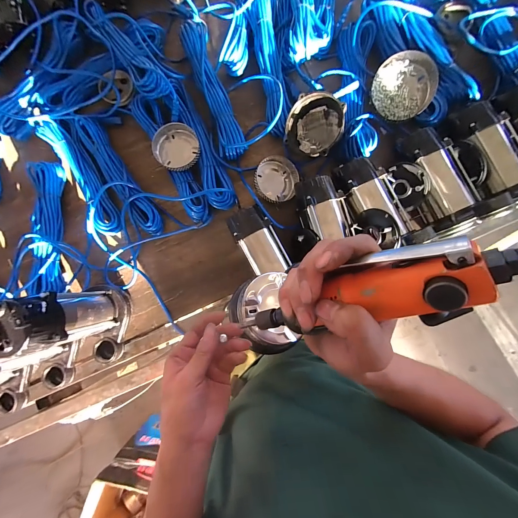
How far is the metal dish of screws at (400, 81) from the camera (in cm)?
57.2
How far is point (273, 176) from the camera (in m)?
0.593
